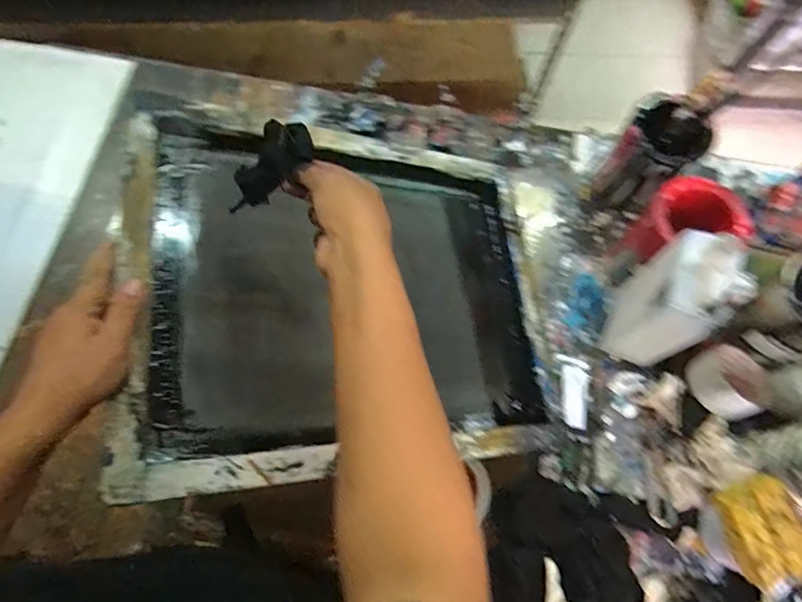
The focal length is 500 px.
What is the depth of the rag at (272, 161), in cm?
45.9
